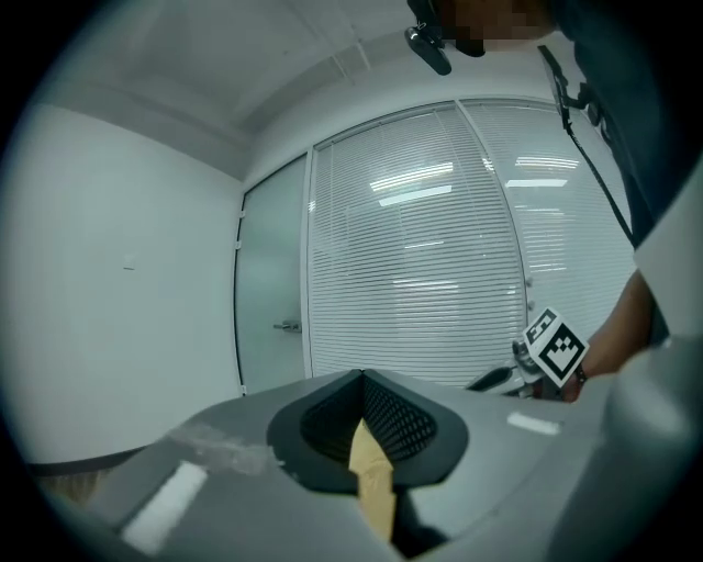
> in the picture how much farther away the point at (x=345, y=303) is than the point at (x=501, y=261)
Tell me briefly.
Depth difference is 28cm.
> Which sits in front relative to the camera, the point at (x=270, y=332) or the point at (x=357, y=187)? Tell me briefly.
The point at (x=357, y=187) sits closer.
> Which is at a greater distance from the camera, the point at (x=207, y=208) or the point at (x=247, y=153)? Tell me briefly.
The point at (x=247, y=153).
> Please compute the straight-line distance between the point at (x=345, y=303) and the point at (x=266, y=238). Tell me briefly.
86cm or so.
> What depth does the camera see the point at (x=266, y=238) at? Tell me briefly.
Roughly 119cm from the viewpoint.
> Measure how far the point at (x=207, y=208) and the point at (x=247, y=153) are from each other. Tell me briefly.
Roughly 100cm.
